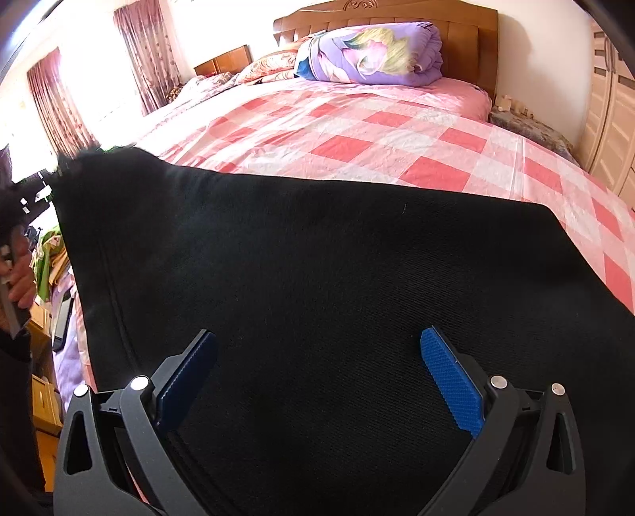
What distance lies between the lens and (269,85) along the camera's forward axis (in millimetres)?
1155

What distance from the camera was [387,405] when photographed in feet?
0.313

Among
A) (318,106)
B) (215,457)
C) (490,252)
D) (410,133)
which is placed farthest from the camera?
(318,106)

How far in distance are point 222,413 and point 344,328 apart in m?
0.082

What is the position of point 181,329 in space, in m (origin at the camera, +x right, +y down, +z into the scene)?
(-0.092, 0.045, 0.144)

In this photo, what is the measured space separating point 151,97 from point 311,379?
4.470 meters

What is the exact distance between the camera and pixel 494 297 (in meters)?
0.108

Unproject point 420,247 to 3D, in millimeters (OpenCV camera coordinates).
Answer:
(61, -10, 137)

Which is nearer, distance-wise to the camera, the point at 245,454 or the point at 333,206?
the point at 245,454

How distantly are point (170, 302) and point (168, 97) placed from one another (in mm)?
4391

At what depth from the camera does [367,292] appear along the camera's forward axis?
0.131 meters

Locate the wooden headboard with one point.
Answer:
(468, 24)

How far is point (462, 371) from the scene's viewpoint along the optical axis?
0.231 feet

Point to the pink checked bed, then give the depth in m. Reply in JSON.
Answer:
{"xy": [357, 131], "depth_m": 0.288}

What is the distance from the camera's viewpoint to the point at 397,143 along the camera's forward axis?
25.6 centimetres

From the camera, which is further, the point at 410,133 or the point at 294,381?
the point at 410,133

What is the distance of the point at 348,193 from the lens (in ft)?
0.553

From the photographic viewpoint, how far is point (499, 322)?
0.325 feet

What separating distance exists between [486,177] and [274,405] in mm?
266
